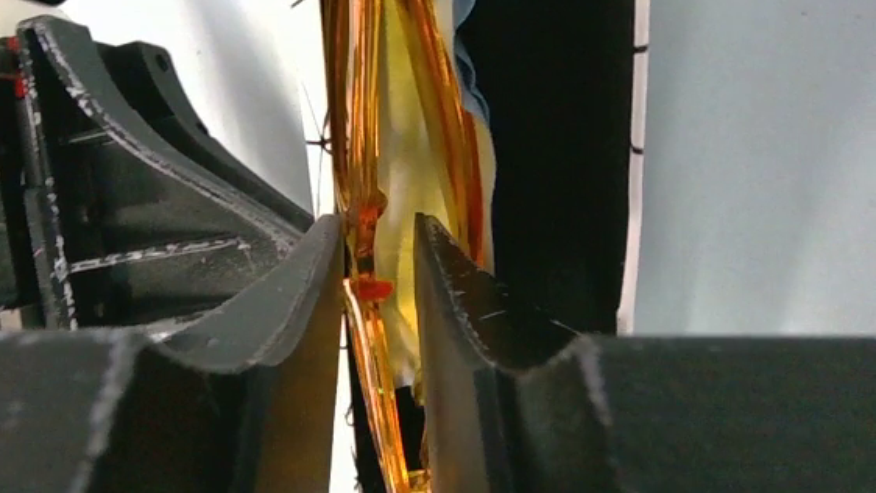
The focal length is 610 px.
> Is the target, the open case at pixel <565, 95>, left or right of where the fingers are? Tell me briefly.
In this image, the open case at pixel <565, 95> sits on the gripper's right.
> Straight-line distance, gripper fingertips to the pale cloth at pixel <477, 95>? Tell me briefly.
The pale cloth at pixel <477, 95> lies roughly 0.043 m from the fingertips.
> Work out how far the open case at pixel <565, 95> is from the camera's viewpoint. Tell me briefly.
The open case at pixel <565, 95> lies at roughly 0.113 m from the camera.
